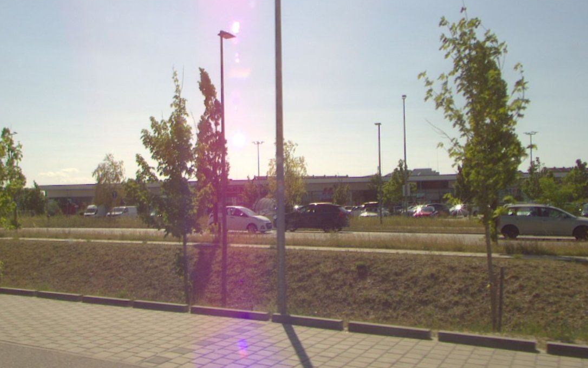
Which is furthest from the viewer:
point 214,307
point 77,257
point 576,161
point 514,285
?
point 576,161

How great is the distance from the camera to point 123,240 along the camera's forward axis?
74.7 feet

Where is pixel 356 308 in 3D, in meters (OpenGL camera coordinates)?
(1.53, -2.99, -13.47)

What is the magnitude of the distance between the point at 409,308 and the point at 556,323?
3047mm

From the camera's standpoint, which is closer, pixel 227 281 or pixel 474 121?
pixel 474 121

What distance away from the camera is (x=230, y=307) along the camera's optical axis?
1453 cm

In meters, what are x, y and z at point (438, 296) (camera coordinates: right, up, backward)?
(3.42, -2.59, -13.10)

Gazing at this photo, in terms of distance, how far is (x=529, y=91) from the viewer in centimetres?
1061

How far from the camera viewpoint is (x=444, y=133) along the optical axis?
1139 cm

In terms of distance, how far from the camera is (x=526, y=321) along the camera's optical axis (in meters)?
11.7

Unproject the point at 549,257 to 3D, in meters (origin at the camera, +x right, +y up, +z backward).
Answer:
(7.40, -2.08, -16.40)

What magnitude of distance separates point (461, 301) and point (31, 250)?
15.8m

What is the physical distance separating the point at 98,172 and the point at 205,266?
36584 mm

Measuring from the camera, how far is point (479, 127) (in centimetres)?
1072

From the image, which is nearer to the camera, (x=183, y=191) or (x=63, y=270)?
(x=183, y=191)

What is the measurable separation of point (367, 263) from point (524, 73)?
20.7 feet

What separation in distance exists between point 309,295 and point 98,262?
8159mm

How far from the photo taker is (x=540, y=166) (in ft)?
139

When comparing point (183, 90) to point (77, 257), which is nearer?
point (183, 90)

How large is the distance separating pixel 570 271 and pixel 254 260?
829 centimetres

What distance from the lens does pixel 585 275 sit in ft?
41.3

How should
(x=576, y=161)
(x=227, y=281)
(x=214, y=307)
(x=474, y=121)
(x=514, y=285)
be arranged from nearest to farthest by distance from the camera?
(x=474, y=121), (x=514, y=285), (x=214, y=307), (x=227, y=281), (x=576, y=161)

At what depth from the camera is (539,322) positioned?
455 inches
